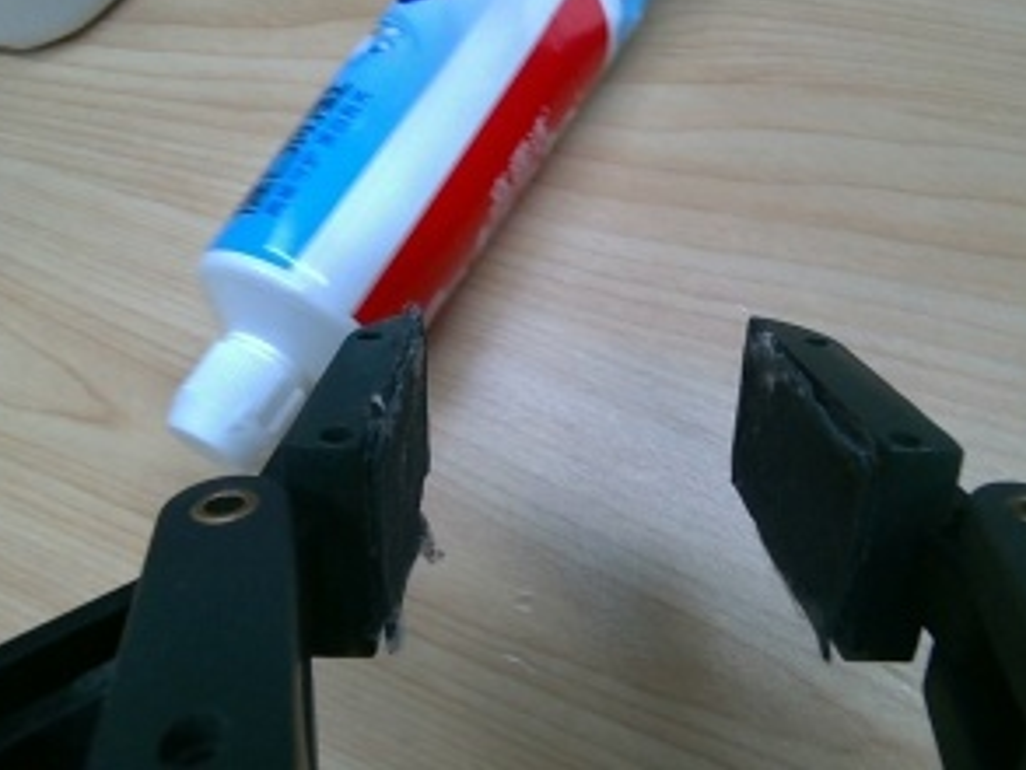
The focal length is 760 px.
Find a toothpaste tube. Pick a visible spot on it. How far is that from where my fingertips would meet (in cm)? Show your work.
Where the fingertips would meet: pixel (580, 408), depth ~ 11.2 cm
Toothpaste tube: pixel (348, 243), depth ~ 12.1 cm
Forward = object depth - fingertip depth = 12.1 - 11.2 = 0.9 cm
Right of the fingertips ~ -3.6 cm
Down from the fingertips ~ -2.6 cm
Total distance = sqrt(forward**2 + right**2 + down**2) = sqrt(0.9**2 + (-3.6)**2 + (-2.6)**2) = 4.5 cm
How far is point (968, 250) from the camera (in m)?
0.160
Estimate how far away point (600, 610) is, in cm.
12.7
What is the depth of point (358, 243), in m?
0.122
